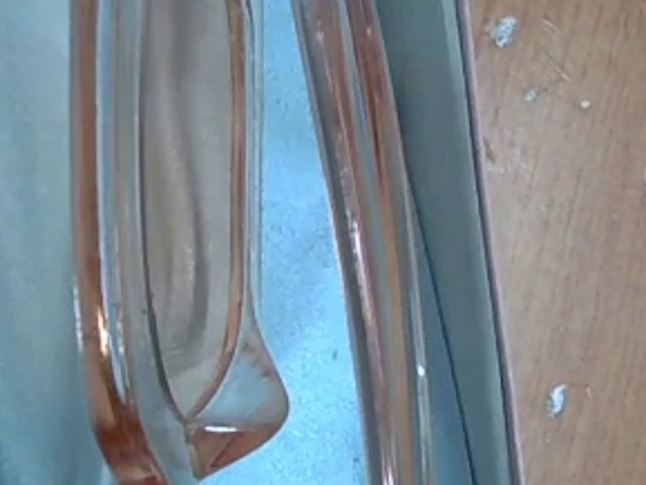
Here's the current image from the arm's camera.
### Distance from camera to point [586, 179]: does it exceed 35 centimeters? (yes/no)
No.

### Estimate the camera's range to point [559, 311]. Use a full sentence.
The estimated depth of point [559, 311] from the camera is 16.0 centimeters.

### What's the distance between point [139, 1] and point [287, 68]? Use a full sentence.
The direct distance between point [139, 1] and point [287, 68] works out to 2.3 centimeters.

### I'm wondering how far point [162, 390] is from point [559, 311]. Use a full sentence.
The actual distance between point [559, 311] and point [162, 390] is close to 7.5 centimeters.

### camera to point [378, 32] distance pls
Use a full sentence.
Relative to the camera, point [378, 32] sits at a depth of 14.1 centimeters.

